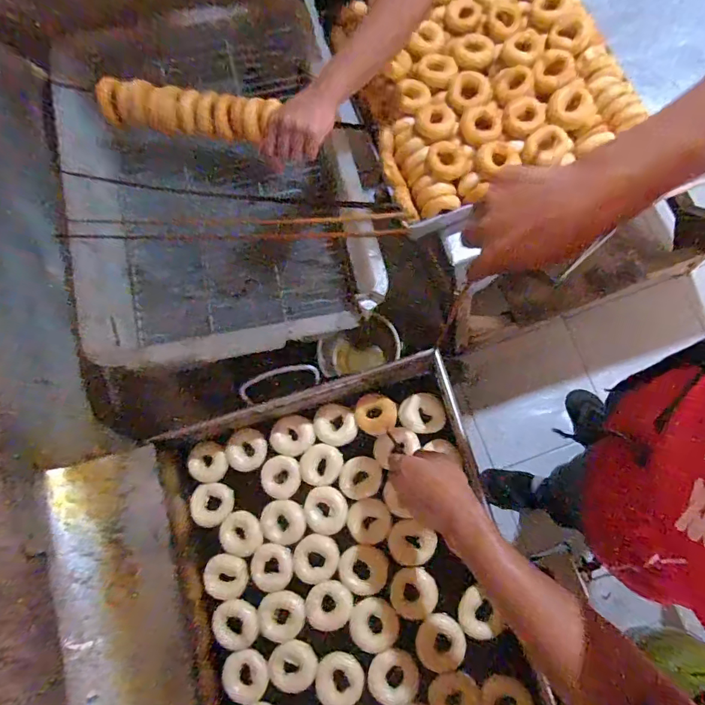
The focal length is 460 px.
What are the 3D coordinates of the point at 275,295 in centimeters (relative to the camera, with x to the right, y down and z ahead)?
(-13.7, -10.0, 87.1)

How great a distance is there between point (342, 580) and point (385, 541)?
0.286 ft

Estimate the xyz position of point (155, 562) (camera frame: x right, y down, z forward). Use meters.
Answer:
(-0.296, 0.322, 0.703)

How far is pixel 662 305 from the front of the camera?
4.655ft

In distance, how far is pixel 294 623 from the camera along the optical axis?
0.685 meters

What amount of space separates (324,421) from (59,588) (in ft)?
1.380

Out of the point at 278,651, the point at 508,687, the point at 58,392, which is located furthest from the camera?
the point at 58,392

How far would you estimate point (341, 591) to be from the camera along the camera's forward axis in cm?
68.2

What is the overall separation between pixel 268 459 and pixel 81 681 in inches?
14.49

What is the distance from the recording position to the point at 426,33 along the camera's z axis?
89.8cm

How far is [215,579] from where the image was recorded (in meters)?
0.724

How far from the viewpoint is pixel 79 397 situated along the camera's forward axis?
0.773 metres

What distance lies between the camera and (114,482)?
72.4cm

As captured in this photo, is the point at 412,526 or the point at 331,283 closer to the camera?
the point at 412,526

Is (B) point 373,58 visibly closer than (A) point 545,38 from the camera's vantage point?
No

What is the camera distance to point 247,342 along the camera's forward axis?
755 mm

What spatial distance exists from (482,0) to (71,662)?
1246 millimetres

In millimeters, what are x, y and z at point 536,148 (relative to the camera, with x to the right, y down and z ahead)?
(312, -339, 779)

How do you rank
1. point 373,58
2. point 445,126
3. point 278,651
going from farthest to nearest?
1. point 373,58
2. point 445,126
3. point 278,651

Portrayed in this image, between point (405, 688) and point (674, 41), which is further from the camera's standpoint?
point (674, 41)

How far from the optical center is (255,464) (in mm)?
764

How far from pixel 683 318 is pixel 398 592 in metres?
1.336

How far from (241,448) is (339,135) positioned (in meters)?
0.554
